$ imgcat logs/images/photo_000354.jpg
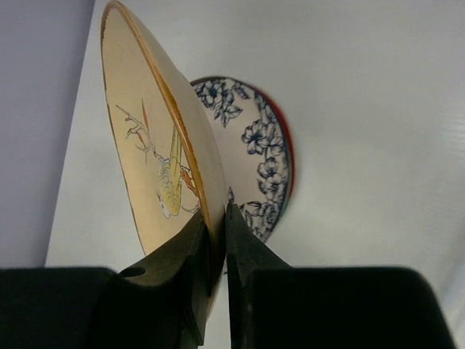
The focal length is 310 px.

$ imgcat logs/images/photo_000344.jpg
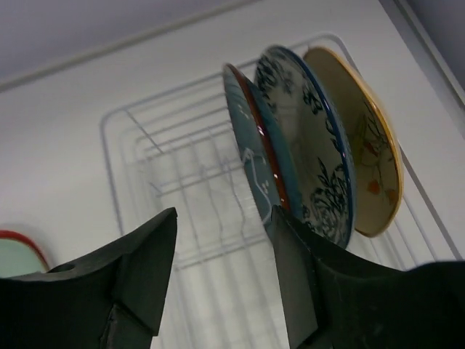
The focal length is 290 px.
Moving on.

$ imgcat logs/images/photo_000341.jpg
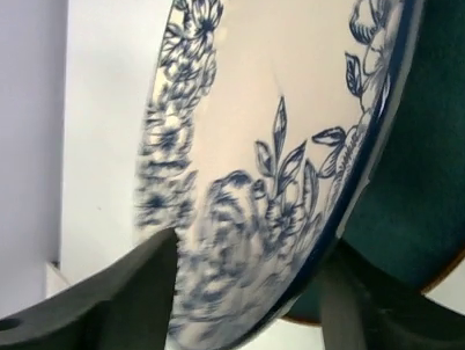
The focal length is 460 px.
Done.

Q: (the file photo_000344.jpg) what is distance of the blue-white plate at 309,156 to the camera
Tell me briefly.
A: About 280 millimeters from the camera.
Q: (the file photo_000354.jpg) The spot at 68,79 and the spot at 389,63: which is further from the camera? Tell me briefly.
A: Probably the spot at 68,79.
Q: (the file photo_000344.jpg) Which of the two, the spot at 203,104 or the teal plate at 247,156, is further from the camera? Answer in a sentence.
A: The spot at 203,104 is more distant.
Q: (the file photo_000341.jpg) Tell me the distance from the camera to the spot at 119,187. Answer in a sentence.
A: That's 456 millimeters.
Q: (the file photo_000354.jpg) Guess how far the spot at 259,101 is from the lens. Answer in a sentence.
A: Its depth is about 322 millimeters.
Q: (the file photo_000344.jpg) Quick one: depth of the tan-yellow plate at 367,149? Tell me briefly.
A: Maybe 261 millimeters.
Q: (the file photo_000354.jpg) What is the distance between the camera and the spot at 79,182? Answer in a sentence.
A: Its depth is about 572 millimeters.
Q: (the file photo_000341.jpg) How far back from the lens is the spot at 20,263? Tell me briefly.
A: 612 millimeters from the camera.
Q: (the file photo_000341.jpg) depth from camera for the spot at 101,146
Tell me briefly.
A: 483 millimeters.
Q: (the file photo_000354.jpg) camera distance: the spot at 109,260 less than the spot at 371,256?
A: no
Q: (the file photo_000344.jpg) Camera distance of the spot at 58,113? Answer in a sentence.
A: I'd say 494 millimeters.
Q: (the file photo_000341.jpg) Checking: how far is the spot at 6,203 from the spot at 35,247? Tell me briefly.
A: approx 76 millimeters
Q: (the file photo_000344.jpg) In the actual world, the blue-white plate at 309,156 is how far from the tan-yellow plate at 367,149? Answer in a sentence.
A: That's roughly 52 millimeters.
